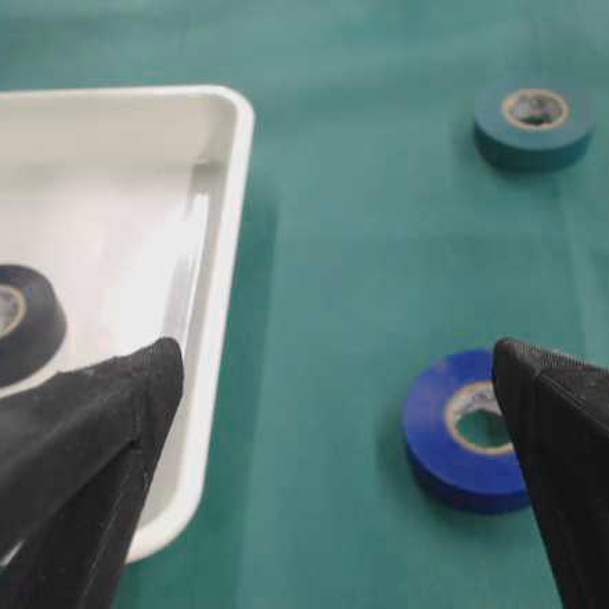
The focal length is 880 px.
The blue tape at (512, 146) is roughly 67 mm across.
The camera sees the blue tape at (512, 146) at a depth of 503 mm.
